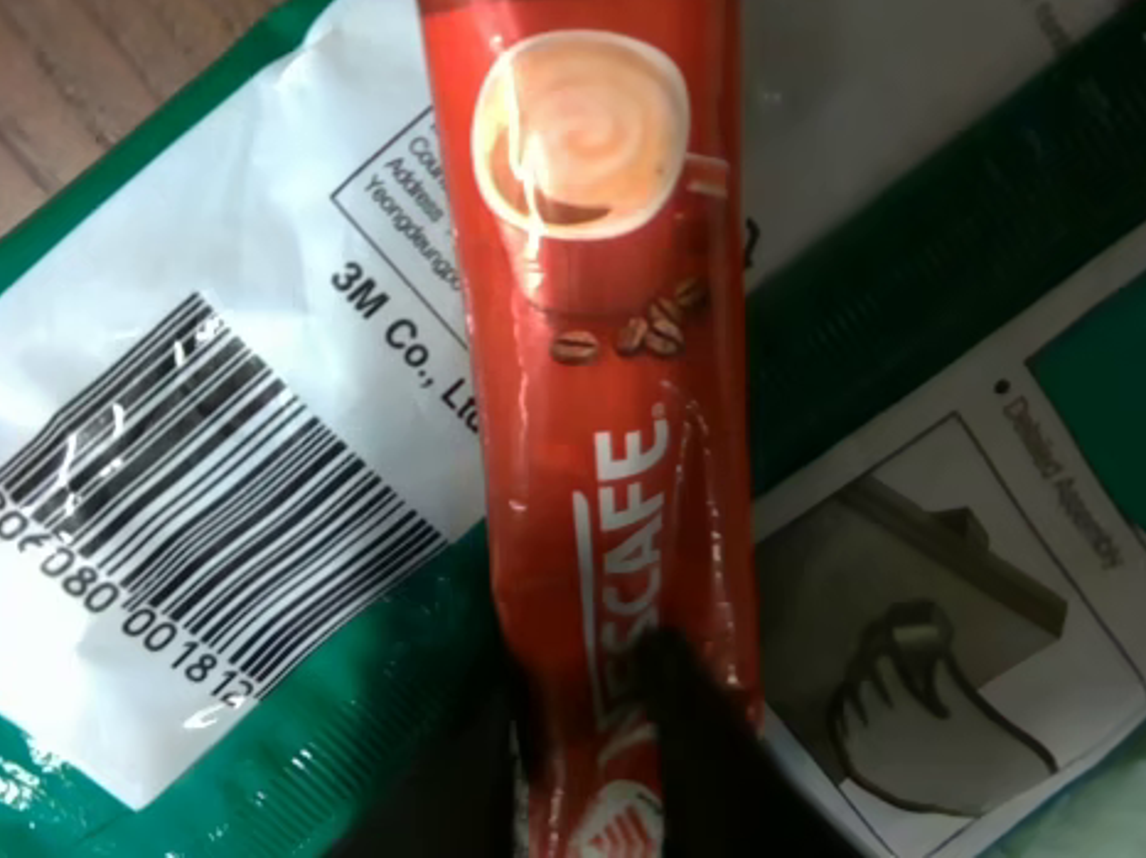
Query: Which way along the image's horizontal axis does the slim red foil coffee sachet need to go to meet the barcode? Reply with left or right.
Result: left
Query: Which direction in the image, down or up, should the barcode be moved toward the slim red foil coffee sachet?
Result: up
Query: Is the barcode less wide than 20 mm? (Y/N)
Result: N
